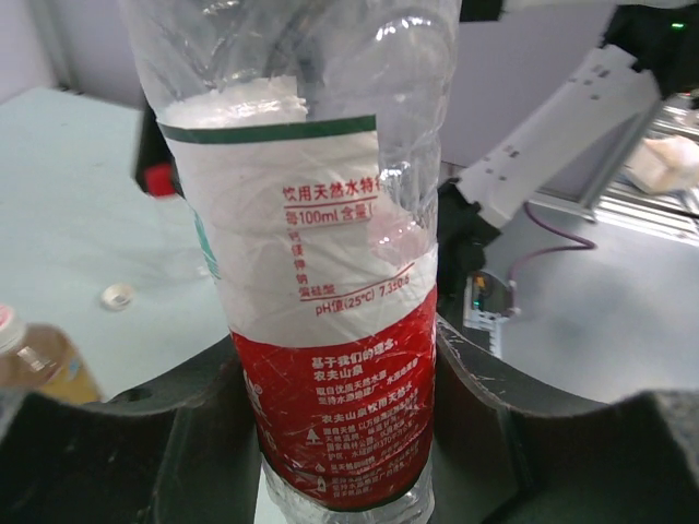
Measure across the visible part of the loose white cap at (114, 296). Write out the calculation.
Real span ≈ 3.4 cm
Edge pixels: (101, 296), (132, 296)
Apparent span = 132 - 101 = 31 px
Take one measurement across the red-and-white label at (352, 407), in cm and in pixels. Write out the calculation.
Real span ≈ 4.2 cm
Edge pixels: (259, 429), (433, 390)
Apparent span = sqrt((433 - 259)^2 + (429 - 390)^2) = 178 px
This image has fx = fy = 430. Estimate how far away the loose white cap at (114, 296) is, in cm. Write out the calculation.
Distance from the camera = focal length * real span / apparent span = 430 * 3.4 / 31 = 47.2 cm
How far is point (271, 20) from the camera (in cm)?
6.1
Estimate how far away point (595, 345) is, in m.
0.56
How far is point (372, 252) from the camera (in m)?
0.08
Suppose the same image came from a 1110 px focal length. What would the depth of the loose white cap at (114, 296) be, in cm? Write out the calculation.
Distance from the camera = focal length * real span / apparent span = 1110 * 3.4 / 31 = 121.7 cm
